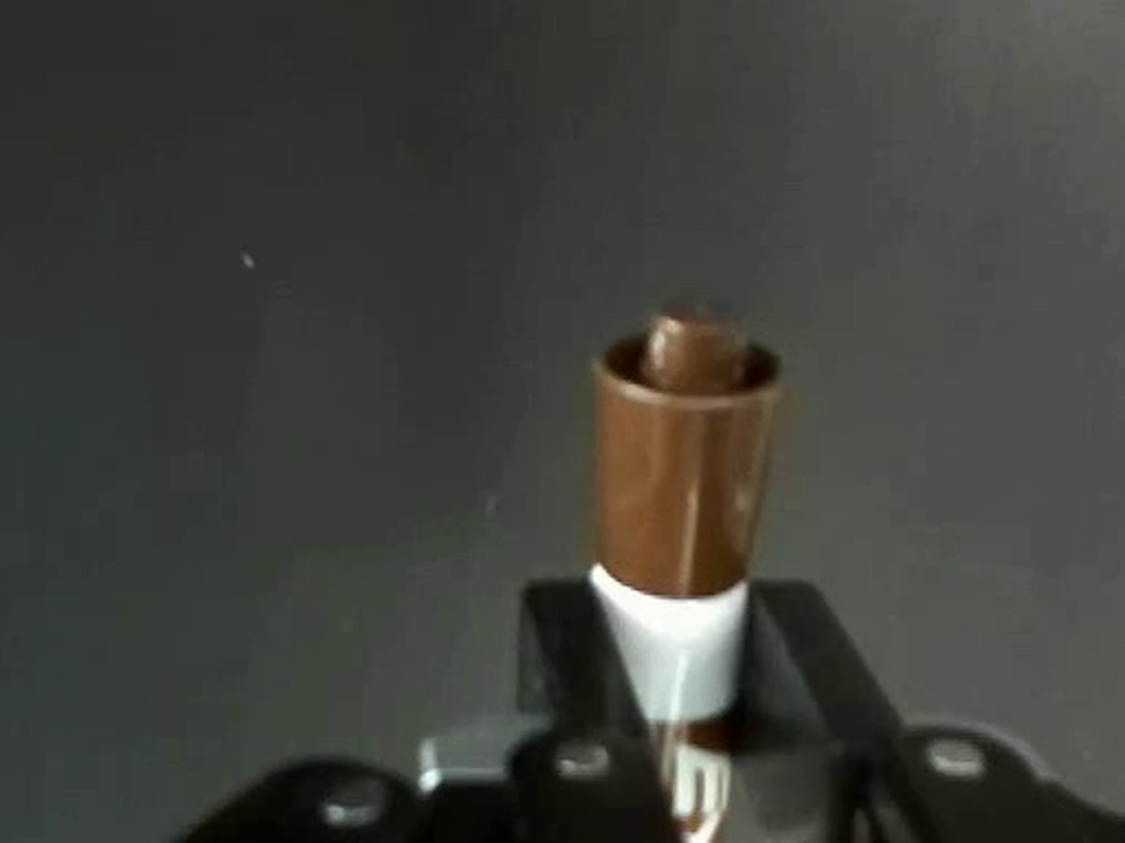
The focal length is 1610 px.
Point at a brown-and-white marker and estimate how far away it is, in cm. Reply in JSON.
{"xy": [688, 380], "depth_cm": 15.3}
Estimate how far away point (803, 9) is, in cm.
23.0
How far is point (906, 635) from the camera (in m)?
0.278
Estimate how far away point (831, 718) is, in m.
0.141
